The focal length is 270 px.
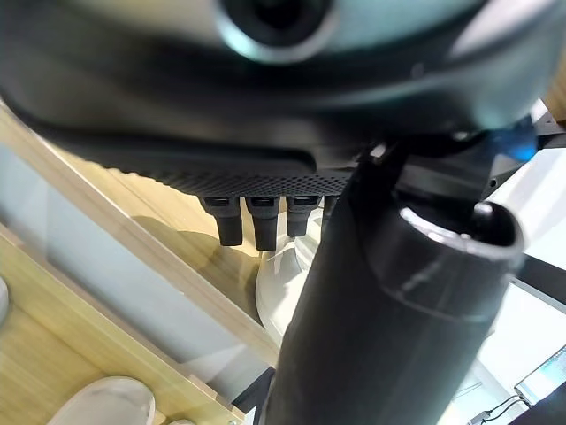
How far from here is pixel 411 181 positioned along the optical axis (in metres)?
0.06

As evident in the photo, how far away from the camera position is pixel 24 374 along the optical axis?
1.007 ft

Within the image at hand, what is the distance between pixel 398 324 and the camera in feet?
0.22

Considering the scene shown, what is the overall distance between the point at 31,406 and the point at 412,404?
1.426 ft

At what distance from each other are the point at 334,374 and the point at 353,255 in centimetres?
3.3

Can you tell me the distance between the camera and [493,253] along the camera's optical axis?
5.8cm

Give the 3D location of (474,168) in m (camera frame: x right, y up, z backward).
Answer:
(0.042, 0.013, -0.064)

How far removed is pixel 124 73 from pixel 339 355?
0.260 feet

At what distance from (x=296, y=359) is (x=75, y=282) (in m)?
0.40

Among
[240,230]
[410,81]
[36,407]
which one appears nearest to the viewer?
[410,81]

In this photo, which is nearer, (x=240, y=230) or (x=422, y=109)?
(x=422, y=109)

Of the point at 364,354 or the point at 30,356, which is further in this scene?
the point at 30,356

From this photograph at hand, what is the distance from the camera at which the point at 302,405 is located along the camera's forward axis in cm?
7.5

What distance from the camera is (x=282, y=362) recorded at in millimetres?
86

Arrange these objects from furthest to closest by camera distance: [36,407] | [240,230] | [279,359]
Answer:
[36,407], [240,230], [279,359]

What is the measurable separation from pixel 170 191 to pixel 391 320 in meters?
0.14

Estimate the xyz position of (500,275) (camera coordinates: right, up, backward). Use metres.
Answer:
(0.046, -0.012, -0.061)

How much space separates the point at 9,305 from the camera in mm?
334

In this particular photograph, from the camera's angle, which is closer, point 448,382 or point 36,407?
point 448,382

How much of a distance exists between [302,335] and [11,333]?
1.431 feet

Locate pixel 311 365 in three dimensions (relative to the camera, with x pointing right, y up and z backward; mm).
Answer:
(4, -40, -75)

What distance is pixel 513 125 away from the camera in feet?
0.21

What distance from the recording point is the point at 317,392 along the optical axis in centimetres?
7.3
